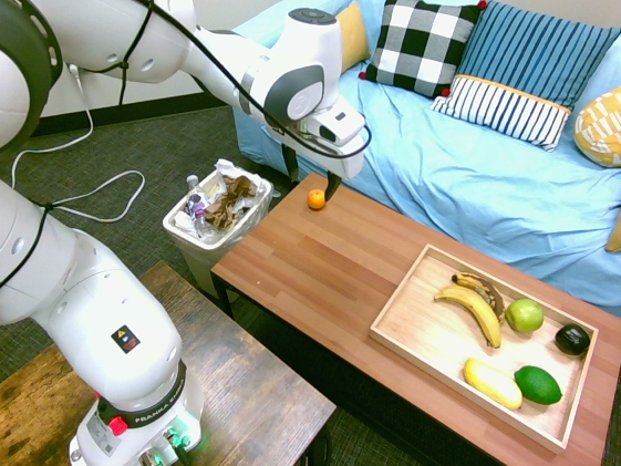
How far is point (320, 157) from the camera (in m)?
0.785
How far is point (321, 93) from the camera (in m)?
0.628
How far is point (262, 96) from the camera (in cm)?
59.9
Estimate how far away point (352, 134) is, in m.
0.708
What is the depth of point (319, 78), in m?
0.614
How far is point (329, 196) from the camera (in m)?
0.852
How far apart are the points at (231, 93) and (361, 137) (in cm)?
22.8
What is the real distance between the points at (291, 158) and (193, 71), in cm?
45.1
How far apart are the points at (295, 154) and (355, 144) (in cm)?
16.2
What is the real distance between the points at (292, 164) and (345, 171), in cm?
14.5
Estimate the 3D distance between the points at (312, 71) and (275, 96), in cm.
6.7
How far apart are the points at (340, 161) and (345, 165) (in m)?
0.013
